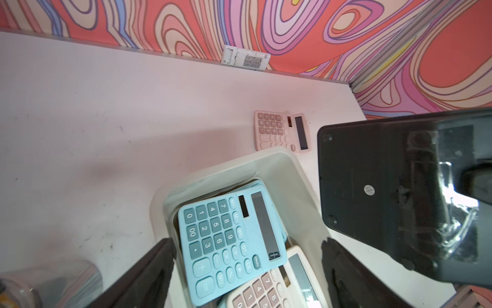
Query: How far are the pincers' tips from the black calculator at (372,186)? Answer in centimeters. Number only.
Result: 12.8
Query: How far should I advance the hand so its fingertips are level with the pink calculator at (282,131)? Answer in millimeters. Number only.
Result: 370
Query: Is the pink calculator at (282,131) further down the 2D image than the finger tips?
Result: no
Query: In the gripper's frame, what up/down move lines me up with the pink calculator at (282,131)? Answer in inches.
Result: 3.0 down
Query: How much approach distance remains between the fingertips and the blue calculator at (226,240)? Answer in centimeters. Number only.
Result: 9.8
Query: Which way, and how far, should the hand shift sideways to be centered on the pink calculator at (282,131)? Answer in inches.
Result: 3.8 right
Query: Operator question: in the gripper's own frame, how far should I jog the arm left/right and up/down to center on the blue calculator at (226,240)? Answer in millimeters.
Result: 27 left / 121 down
